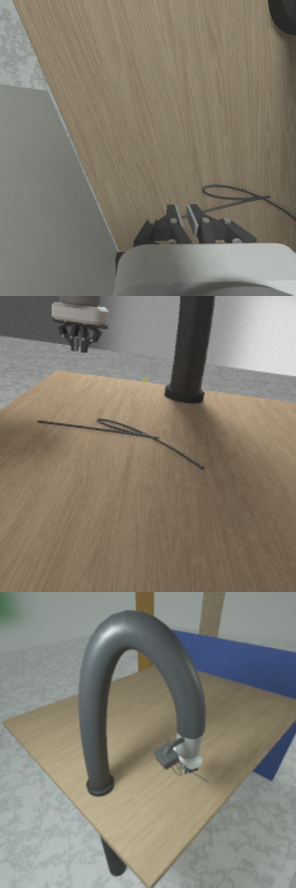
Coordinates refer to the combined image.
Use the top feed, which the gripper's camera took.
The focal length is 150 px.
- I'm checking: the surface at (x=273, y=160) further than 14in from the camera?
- No
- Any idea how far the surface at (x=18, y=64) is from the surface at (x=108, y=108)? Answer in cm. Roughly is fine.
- 81cm
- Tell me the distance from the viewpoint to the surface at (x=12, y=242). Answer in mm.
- 397mm
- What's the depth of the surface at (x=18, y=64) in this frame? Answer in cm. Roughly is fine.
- 70cm
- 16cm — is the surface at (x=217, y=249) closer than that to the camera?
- Yes
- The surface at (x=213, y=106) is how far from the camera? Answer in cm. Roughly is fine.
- 20cm
